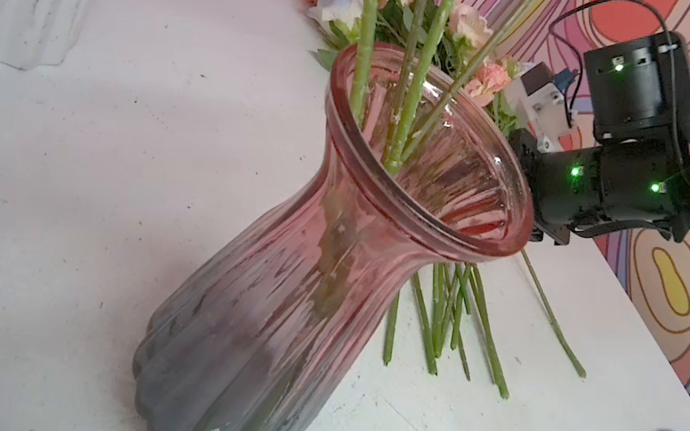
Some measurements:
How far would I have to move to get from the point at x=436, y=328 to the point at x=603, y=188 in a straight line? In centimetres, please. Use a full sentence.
The distance of the point at x=436, y=328 from the point at x=603, y=188 is about 17.8 cm.
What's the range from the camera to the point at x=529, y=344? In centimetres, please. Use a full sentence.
From the viewpoint of this photo, the point at x=529, y=344 is 52.6 cm away.
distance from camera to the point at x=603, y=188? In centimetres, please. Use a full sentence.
Relative to the camera, the point at x=603, y=188 sits at a depth of 36.7 cm.
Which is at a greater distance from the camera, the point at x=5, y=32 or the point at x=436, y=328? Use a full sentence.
Of the two, the point at x=5, y=32 and the point at x=436, y=328, the farther is the point at x=436, y=328.
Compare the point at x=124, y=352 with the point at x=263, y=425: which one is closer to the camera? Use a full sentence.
From the camera's viewpoint, the closer of the point at x=124, y=352 and the point at x=263, y=425 is the point at x=263, y=425.
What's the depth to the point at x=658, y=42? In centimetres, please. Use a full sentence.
In this image, the depth of the point at x=658, y=42 is roughly 32.5 cm.
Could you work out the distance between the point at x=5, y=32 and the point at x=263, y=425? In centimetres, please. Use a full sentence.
Going straight from the point at x=5, y=32 to the point at x=263, y=425 covers 28.1 cm.
